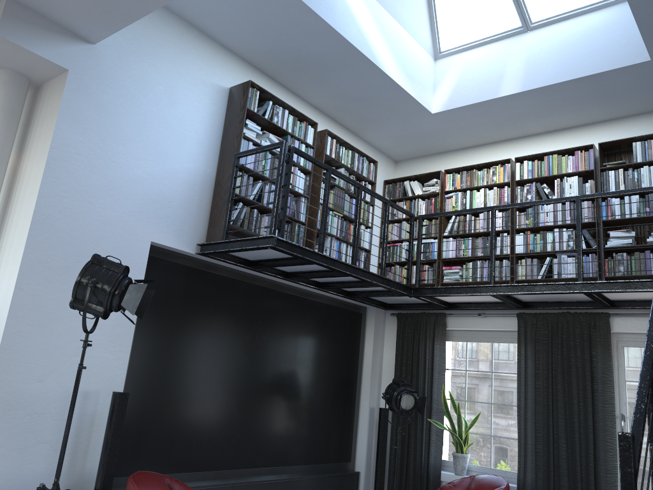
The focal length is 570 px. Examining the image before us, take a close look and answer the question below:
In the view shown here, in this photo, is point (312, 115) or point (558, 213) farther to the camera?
point (312, 115)

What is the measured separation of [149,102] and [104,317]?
2.04 meters

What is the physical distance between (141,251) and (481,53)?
424 centimetres

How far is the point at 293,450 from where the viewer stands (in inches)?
234

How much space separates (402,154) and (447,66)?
1500 mm

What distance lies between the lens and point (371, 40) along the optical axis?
563 cm

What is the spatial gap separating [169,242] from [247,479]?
2.43 m

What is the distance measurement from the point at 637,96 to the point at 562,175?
41.9 inches

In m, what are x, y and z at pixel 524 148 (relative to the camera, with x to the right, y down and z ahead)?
(2.39, -0.88, 6.82)

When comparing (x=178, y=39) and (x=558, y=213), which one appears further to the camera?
(x=558, y=213)

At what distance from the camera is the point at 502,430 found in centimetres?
621

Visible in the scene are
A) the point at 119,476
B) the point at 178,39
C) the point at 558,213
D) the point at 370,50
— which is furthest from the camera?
the point at 558,213

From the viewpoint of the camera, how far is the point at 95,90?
4.47 m

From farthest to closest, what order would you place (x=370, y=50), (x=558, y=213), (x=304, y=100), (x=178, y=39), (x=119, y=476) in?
(x=304, y=100), (x=558, y=213), (x=370, y=50), (x=178, y=39), (x=119, y=476)

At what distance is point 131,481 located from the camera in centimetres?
376

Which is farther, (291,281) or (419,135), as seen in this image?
(419,135)

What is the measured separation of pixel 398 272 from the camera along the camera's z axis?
714 cm

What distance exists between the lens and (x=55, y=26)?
426 cm

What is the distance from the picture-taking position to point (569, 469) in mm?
5504

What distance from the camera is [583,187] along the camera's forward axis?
5984mm

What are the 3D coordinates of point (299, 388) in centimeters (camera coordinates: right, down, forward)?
(-29, 181, 613)

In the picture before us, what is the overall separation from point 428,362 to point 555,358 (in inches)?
56.9

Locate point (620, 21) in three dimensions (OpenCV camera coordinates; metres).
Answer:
(2.82, -1.93, 5.42)
